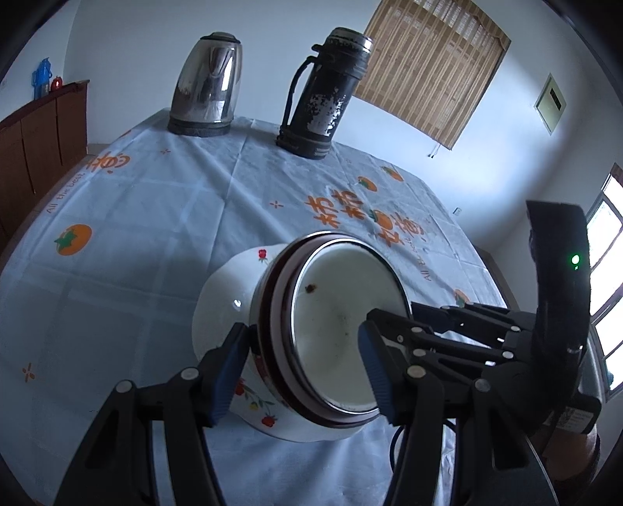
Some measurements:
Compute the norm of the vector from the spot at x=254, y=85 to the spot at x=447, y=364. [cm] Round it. Roughly 184cm
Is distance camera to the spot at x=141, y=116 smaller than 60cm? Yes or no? No
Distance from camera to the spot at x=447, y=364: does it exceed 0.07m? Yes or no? Yes
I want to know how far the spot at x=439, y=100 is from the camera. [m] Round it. Roughly 1.37m
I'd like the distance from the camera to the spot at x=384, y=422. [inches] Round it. Roughly 7in
